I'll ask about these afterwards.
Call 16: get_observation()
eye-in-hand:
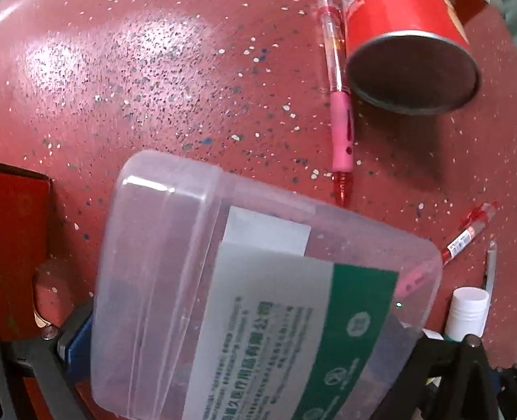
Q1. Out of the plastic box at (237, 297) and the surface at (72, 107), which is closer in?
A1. The plastic box at (237, 297).

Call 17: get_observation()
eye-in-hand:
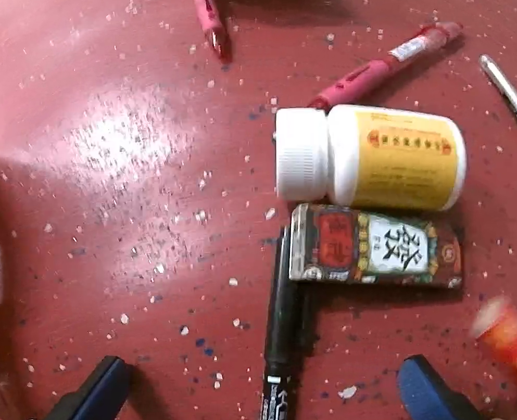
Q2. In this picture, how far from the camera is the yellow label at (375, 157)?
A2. 3.3 in.

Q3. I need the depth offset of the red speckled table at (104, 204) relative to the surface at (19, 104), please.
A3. -1.1 in.

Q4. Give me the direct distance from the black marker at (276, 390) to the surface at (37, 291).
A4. 4.0 in.

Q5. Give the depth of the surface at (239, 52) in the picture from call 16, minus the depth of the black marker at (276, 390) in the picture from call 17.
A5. 0.8 in.

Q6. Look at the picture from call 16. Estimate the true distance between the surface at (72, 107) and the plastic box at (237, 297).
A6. 5.0 in.

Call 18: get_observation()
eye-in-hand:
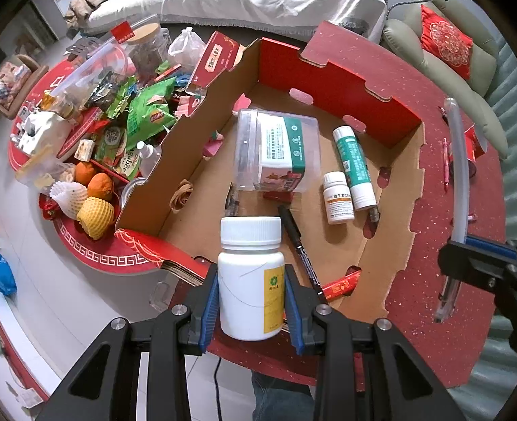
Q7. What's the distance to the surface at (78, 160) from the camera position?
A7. 15.5 in.

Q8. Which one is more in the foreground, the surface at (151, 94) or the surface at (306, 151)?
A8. The surface at (306, 151).

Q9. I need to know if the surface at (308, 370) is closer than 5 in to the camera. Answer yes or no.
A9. No.

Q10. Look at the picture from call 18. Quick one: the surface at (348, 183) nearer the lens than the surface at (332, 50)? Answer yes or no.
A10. Yes.

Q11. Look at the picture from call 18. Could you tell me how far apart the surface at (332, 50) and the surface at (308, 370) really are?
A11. 22.7 in.

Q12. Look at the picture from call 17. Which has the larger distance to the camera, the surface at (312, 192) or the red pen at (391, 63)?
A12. The red pen at (391, 63).

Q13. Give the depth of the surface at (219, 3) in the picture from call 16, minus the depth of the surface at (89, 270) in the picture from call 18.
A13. -24.2 in.

